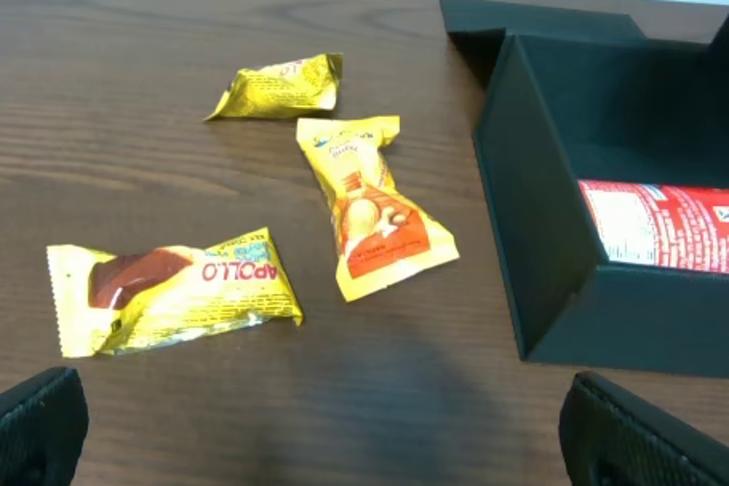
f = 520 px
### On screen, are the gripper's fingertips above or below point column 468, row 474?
Above

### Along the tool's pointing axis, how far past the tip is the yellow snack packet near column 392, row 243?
16.9 centimeters

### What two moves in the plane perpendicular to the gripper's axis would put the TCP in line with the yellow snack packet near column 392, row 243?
Right 3.9 centimeters and down 6.3 centimeters

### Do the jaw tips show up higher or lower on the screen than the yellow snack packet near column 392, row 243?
Lower

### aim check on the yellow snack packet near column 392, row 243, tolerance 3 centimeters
No

